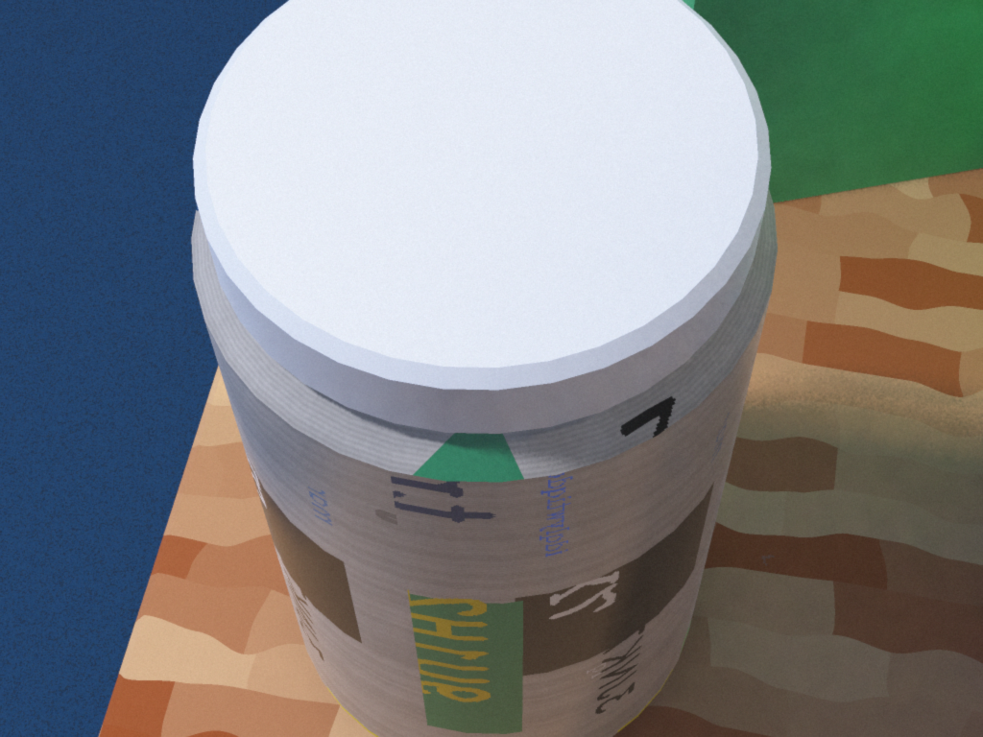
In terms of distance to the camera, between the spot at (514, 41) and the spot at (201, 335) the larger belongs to the spot at (201, 335).
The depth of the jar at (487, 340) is 19.4 centimeters.
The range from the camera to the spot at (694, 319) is 19.9 centimeters.
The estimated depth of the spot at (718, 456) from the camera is 24.1 centimeters.
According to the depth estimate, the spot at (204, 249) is 22.4 centimeters from the camera.
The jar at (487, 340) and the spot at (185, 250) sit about 102.7 centimeters from each other.
